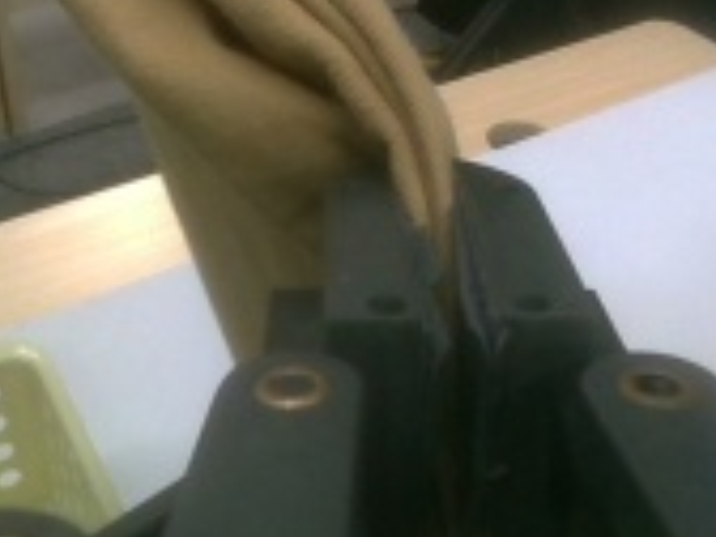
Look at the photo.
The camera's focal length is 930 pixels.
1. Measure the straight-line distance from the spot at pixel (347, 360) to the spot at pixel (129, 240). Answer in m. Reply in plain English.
From the spot at pixel (347, 360) to the spot at pixel (129, 240) it is 0.465 m.
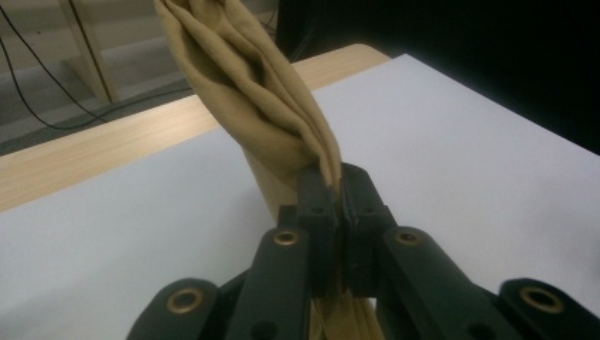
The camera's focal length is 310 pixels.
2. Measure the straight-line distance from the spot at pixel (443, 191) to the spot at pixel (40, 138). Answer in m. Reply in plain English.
From the spot at pixel (443, 191) to the spot at pixel (40, 138) it is 1.417 m.
